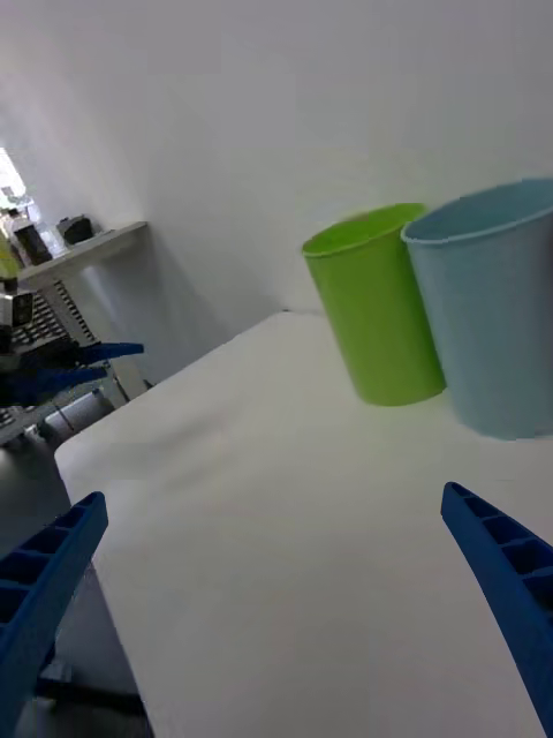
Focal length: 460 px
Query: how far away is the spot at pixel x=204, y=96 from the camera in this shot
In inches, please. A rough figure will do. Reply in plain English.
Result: Measured from the camera, the spot at pixel x=204, y=96 is 36 inches away.
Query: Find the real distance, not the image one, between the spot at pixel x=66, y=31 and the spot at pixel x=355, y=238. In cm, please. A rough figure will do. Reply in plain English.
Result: The spot at pixel x=66, y=31 and the spot at pixel x=355, y=238 sit about 119 centimeters from each other.
